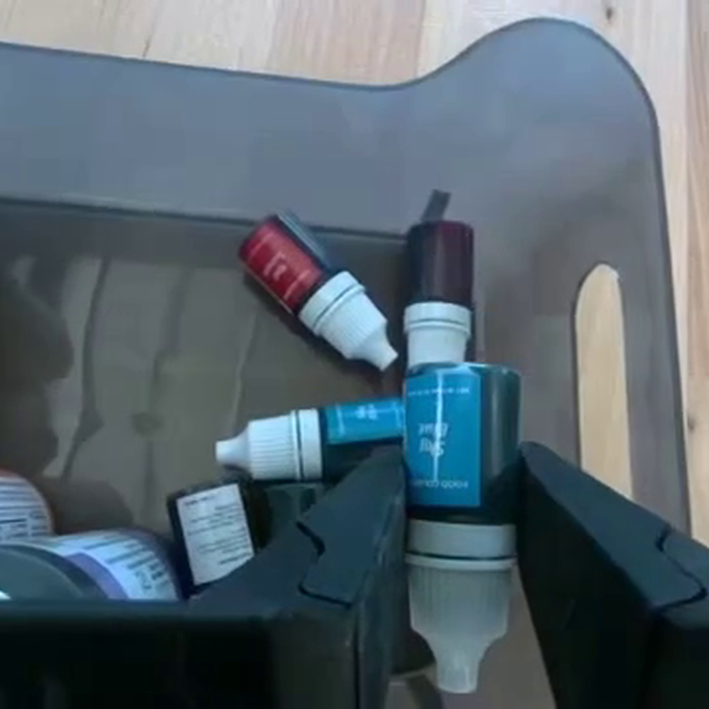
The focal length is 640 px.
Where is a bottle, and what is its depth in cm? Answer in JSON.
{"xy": [320, 292], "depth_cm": 16.9}
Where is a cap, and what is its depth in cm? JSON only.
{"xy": [276, 450], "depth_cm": 15.8}
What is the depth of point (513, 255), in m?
0.203
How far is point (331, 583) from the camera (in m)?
0.060
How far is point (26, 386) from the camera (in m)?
0.169
